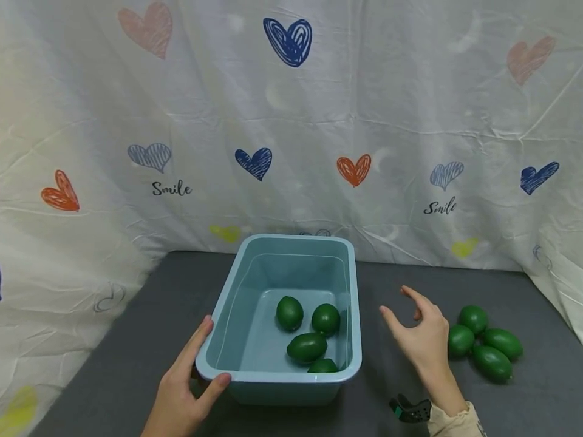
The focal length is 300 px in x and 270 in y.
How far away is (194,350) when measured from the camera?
1.429 feet

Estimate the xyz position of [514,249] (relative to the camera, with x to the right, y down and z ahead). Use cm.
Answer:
(54.7, 8.4, 66.5)

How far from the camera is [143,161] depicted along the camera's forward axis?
654 mm

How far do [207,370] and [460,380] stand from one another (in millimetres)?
465

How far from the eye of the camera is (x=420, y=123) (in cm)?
50.1

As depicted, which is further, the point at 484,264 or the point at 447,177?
the point at 484,264

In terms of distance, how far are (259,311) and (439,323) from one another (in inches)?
14.87

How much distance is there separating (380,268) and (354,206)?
0.847ft

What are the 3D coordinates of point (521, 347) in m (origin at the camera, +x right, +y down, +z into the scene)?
(0.461, 0.290, 0.542)

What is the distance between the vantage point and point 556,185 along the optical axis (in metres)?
0.565

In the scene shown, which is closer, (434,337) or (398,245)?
(434,337)

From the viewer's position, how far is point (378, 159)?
0.594 metres

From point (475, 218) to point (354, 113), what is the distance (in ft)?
1.322

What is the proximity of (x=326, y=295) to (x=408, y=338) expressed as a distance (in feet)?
0.989

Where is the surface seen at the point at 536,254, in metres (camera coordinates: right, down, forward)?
(0.607, 0.099, 0.664)

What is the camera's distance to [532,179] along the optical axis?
56.7 cm

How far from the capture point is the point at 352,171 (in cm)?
60.5

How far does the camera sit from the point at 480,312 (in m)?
0.599

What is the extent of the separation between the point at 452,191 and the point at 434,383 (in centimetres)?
41.9

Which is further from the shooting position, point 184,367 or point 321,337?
point 321,337

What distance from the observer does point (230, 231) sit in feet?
2.611

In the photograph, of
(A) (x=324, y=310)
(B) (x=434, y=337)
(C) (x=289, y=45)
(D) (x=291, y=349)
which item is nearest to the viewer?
(B) (x=434, y=337)

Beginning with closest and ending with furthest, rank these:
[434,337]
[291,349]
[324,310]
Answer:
1. [434,337]
2. [291,349]
3. [324,310]
